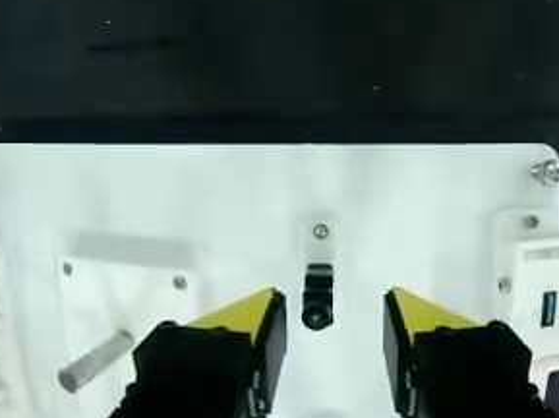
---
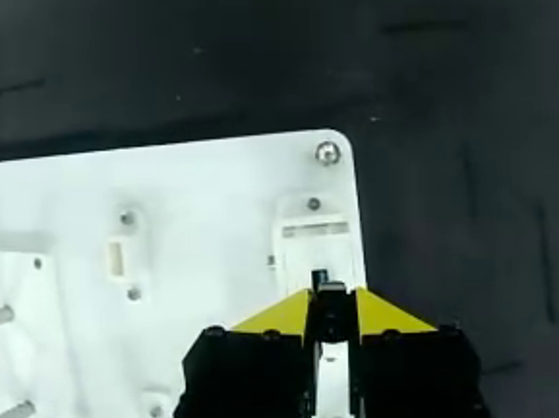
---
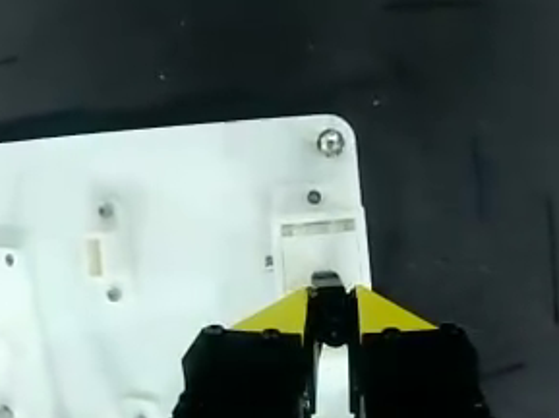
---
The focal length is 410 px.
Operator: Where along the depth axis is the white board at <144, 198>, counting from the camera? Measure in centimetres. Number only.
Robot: 14.4
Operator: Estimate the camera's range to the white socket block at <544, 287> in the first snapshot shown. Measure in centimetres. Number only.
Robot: 11.1
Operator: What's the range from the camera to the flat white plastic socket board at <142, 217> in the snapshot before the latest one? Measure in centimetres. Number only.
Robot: 16.5
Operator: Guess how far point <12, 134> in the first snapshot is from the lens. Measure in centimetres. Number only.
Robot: 16.2
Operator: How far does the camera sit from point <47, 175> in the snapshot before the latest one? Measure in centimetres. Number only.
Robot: 17.4
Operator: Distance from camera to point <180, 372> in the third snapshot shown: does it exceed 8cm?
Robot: Yes
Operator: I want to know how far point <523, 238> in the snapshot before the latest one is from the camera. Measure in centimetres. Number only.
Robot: 15.1
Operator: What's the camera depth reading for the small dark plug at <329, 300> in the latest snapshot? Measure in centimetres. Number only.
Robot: 10.7
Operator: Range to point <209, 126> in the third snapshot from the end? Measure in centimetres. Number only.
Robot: 14.9
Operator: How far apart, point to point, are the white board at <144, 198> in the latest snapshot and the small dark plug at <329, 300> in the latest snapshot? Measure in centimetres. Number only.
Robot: 7.7
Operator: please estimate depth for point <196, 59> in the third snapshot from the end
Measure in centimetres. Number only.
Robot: 14.8
